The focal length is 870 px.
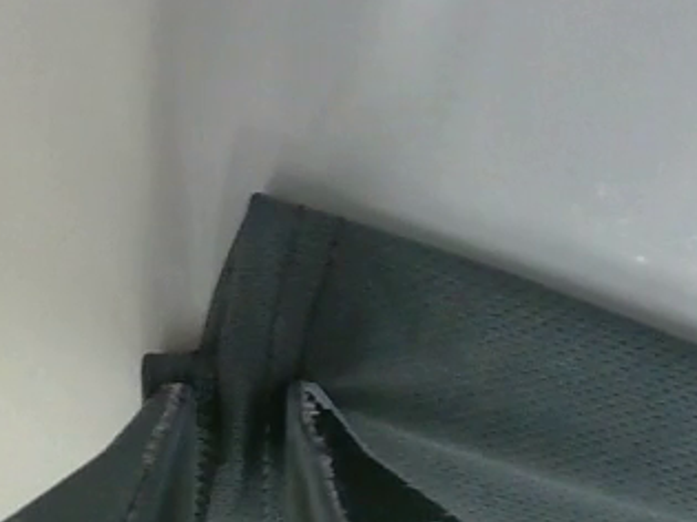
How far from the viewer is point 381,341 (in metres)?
0.138

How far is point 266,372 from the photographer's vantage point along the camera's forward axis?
142 mm

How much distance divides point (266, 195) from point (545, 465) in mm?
63

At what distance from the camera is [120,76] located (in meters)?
0.126

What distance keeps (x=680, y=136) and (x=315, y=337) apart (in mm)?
60

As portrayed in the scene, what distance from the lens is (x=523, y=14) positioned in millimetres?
116

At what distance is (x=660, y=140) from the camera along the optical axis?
0.400 feet

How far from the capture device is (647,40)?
0.116 meters

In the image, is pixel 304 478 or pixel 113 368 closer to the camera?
pixel 304 478

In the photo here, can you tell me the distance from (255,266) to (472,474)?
51 millimetres

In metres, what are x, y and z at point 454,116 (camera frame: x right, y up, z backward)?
(0.014, 0.020, -0.123)

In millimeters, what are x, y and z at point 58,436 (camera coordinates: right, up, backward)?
(-57, -35, -163)

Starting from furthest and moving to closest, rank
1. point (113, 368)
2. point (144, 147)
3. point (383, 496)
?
point (113, 368)
point (144, 147)
point (383, 496)

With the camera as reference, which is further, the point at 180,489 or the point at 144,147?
the point at 144,147

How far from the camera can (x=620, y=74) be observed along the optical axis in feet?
0.388

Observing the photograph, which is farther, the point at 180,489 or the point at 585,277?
the point at 585,277

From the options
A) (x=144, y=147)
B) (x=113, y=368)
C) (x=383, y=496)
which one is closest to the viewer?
(x=383, y=496)

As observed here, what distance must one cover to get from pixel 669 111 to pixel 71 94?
0.084 metres

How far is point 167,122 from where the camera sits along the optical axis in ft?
0.422

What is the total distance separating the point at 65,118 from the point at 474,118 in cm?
6.1

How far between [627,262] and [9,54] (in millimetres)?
96

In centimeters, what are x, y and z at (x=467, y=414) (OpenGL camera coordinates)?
(1.9, -2.5, -14.2)

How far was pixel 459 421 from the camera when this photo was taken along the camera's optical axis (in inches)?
5.62
